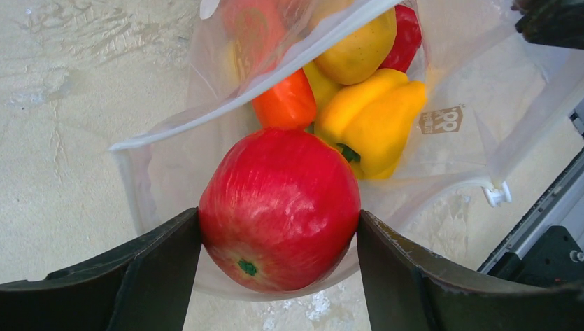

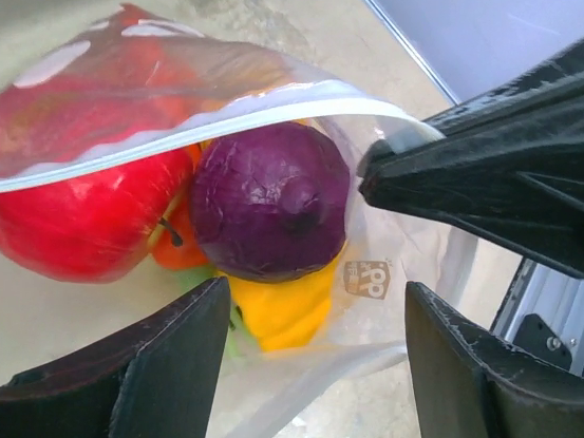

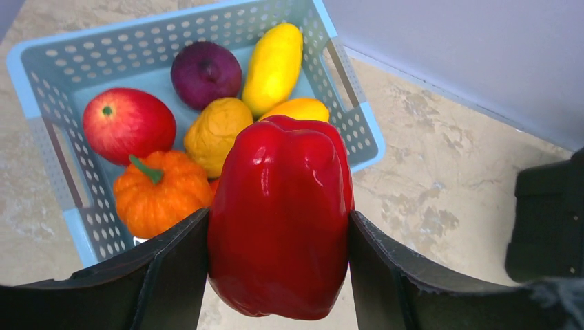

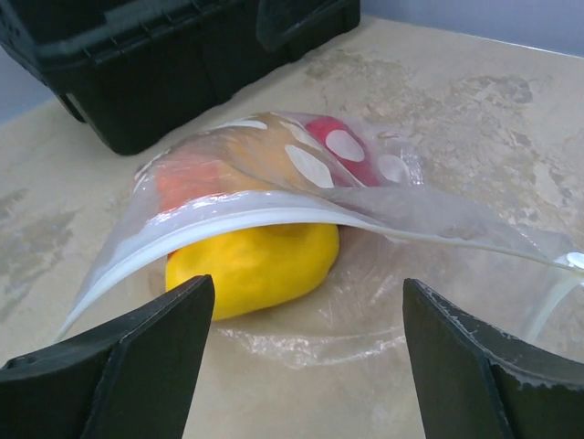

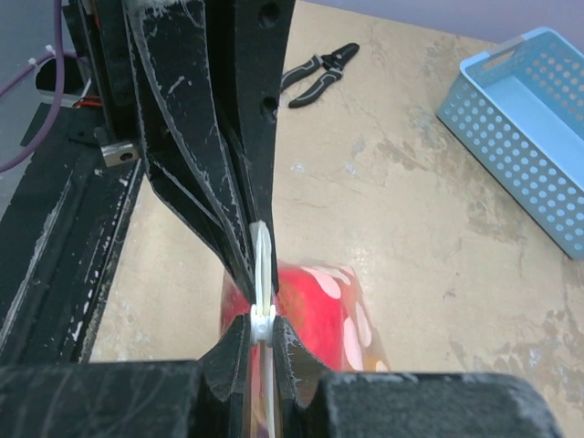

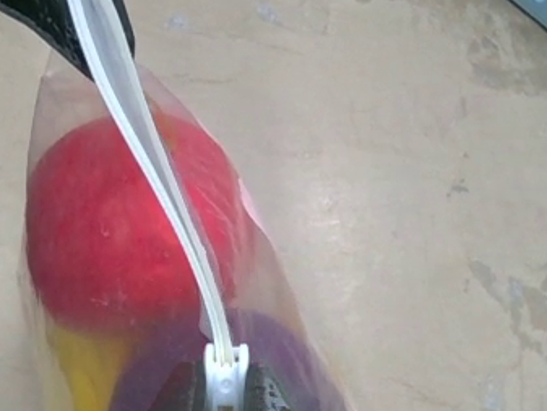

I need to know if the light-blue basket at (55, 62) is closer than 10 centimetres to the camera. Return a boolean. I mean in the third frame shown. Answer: false
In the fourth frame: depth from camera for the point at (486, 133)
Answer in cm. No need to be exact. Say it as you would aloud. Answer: thirty-six centimetres
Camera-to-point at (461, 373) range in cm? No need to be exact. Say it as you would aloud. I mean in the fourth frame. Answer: eight centimetres
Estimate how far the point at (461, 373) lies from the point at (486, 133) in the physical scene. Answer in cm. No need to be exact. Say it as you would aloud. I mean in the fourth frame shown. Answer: thirty-three centimetres
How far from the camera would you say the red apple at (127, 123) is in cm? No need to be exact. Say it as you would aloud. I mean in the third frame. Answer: twenty-six centimetres
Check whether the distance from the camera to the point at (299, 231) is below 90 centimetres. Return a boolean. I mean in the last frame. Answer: true
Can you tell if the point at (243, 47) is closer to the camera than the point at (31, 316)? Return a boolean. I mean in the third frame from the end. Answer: false
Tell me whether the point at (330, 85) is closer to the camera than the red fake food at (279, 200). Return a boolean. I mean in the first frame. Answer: false
